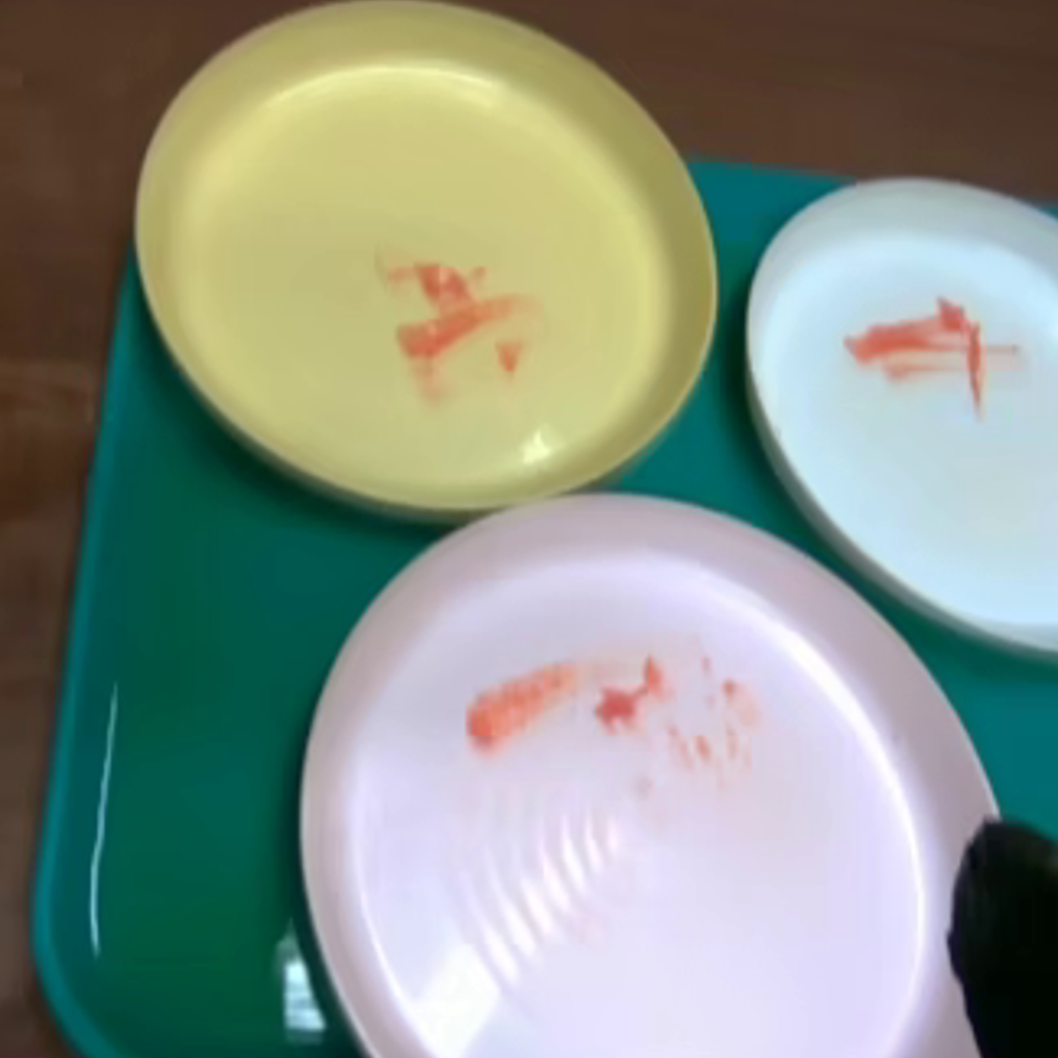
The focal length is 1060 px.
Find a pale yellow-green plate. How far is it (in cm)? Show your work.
Position in the image: (428, 249)
Endpoints: (141, 257), (711, 257)
Apparent span = 711 - 141 = 570 px
Real span ~ 18.2 cm
Distance from the camera = focal length * real span / apparent span = 1060 * 18.2 / 570 = 33.8 cm
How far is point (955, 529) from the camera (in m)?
0.348
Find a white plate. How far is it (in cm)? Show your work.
Position in the image: (629, 864)
Endpoints: (304, 784), (984, 784)
Apparent span = 984 - 304 = 680 px
Real span ~ 19.1 cm
Distance from the camera = focal length * real span / apparent span = 1060 * 19.1 / 680 = 29.8 cm
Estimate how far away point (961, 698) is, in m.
0.324
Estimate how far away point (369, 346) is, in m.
0.329
